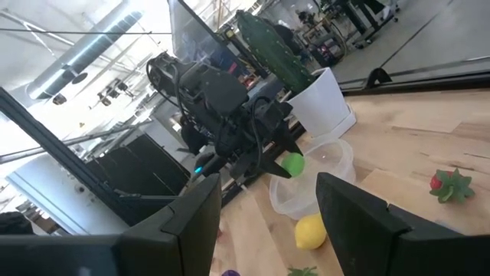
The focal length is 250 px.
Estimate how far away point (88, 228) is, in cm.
378.7
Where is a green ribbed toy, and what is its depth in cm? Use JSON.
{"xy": [269, 49], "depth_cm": 55.5}
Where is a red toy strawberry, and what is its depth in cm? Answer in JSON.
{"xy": [449, 184], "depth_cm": 25.9}
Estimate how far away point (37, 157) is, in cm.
367.7
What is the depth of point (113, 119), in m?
4.784
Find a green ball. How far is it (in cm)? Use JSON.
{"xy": [293, 162], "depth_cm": 47.3}
